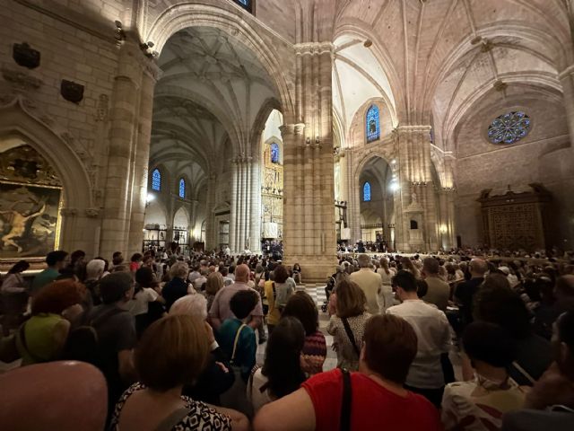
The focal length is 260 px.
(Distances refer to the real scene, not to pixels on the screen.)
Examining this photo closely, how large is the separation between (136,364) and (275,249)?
16.8 m

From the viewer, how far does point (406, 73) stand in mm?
19094

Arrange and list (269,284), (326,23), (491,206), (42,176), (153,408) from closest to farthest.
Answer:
1. (153,408)
2. (269,284)
3. (42,176)
4. (326,23)
5. (491,206)

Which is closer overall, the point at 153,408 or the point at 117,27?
the point at 153,408

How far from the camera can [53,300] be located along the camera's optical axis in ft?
6.27

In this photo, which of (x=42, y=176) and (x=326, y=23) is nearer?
(x=42, y=176)

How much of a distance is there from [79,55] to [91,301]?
23.9 ft

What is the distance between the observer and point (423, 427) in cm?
104

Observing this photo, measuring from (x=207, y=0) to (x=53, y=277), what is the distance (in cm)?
1108

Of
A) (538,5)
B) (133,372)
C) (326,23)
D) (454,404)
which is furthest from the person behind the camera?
(538,5)

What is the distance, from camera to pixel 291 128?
12.0m

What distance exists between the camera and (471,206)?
25.1 m

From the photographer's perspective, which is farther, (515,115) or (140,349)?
(515,115)

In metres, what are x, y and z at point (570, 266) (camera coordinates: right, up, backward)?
(5.51, -0.98, -5.13)

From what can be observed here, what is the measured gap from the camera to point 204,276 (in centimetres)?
612

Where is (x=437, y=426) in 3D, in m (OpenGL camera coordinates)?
(0.61, -0.86, -1.08)

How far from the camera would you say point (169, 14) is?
8.74 meters

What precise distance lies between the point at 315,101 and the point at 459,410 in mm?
12470

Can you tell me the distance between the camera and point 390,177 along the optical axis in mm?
32844

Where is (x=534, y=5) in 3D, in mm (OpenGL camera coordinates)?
(14103, 11910, -15023)

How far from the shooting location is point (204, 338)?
1209 millimetres

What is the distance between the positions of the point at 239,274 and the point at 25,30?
7.77m

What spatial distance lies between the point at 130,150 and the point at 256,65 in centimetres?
1115
